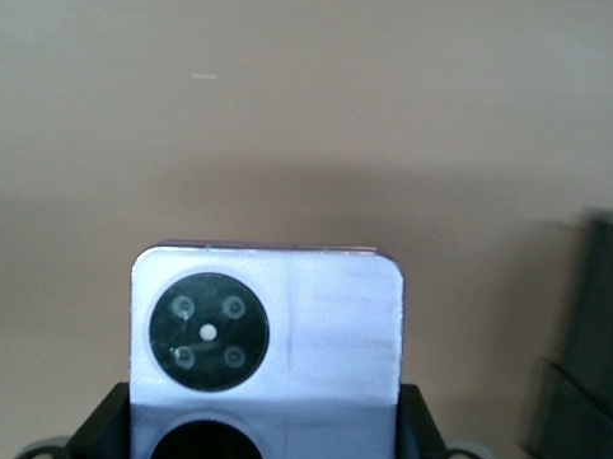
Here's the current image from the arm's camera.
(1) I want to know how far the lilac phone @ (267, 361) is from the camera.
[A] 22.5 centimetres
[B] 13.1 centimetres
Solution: B
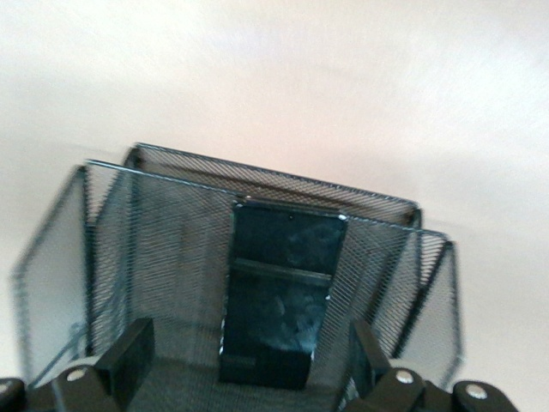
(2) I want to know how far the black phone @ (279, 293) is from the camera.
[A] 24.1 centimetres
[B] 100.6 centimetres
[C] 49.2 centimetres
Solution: A
